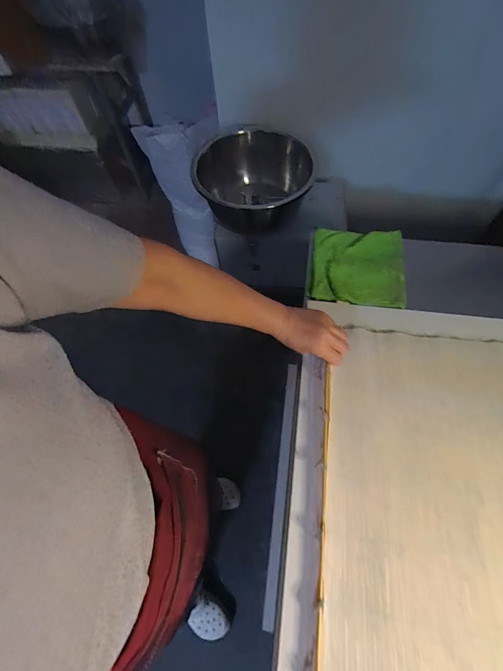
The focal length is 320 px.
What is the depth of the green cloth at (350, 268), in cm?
68.9
